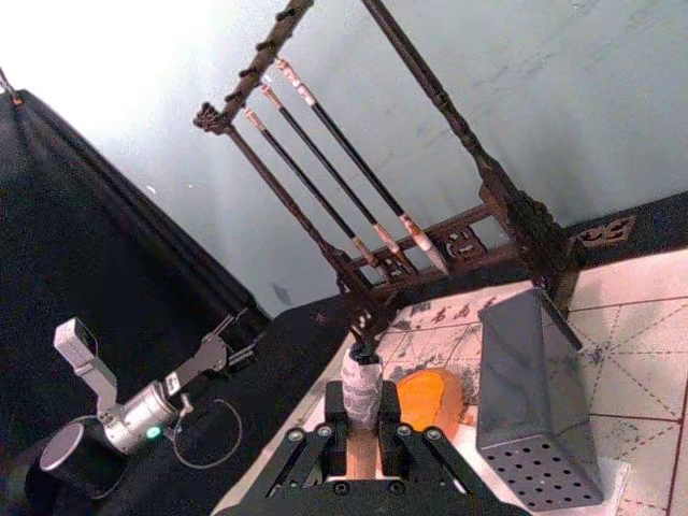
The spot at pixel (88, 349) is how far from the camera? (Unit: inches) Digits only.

18.2

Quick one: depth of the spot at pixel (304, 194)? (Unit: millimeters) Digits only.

708

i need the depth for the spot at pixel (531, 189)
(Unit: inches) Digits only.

18.3

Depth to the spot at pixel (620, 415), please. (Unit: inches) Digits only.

9.9

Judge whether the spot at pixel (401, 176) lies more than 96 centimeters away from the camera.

nope

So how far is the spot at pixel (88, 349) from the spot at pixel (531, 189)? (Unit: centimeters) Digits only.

51.9

